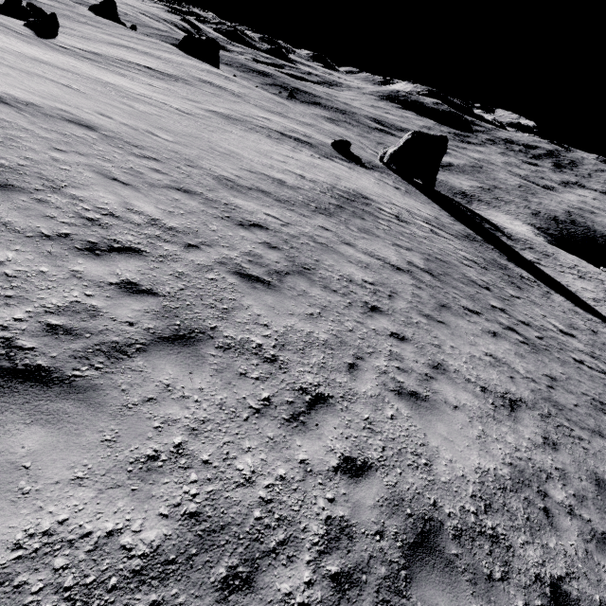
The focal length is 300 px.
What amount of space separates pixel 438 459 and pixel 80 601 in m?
4.79

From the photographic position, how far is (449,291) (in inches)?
488

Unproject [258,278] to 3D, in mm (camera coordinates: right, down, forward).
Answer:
(-978, -536, 6730)

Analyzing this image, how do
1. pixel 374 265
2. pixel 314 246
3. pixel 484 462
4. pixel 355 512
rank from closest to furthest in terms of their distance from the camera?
pixel 355 512, pixel 484 462, pixel 314 246, pixel 374 265

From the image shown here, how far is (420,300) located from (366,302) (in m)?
2.93

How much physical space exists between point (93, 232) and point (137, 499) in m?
4.44

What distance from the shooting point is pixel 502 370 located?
8883 millimetres

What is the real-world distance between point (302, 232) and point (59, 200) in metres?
6.47

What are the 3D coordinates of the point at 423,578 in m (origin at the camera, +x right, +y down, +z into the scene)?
(1.40, 3.18, 3.50)

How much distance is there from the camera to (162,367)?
12.8 feet

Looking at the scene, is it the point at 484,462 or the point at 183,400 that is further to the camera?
the point at 484,462

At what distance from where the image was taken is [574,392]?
10.2 meters

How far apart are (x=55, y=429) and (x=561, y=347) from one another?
17392 millimetres

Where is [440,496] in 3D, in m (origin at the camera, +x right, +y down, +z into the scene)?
(2.03, 2.85, 4.46)

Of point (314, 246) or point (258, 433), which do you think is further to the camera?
point (314, 246)

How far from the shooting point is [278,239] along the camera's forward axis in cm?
884

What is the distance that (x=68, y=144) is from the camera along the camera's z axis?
25.0ft

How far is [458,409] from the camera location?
644 centimetres

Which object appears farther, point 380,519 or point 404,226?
point 404,226

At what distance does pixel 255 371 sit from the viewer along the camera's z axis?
460cm

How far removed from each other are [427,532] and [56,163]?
949 centimetres

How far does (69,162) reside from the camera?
682 centimetres

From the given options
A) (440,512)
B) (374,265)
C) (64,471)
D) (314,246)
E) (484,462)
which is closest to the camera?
(64,471)
